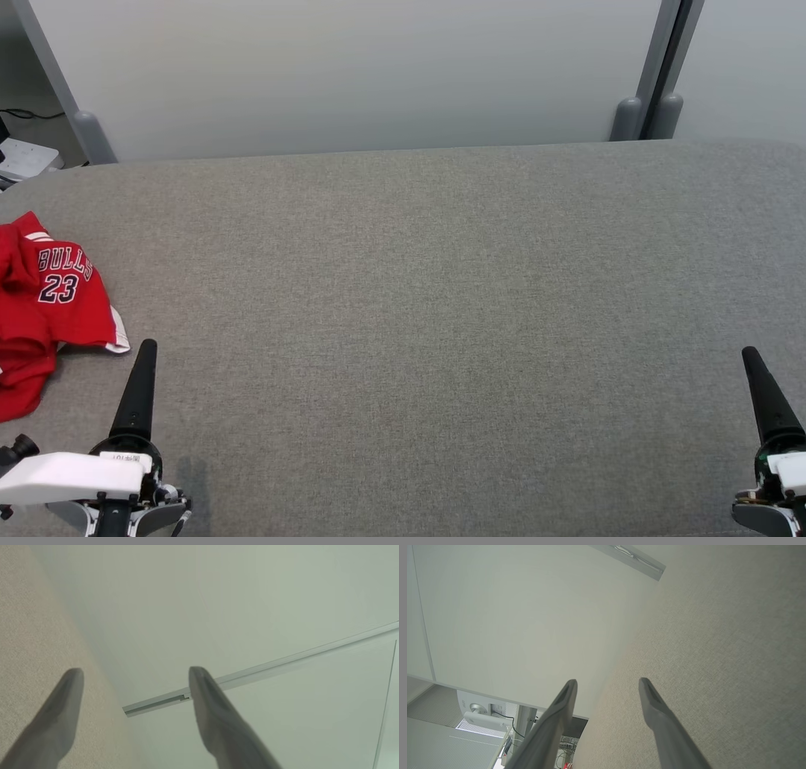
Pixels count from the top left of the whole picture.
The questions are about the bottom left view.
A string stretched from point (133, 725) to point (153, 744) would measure 14.2 cm.
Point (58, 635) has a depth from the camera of 36.5 cm.
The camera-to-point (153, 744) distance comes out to 113.7 cm.
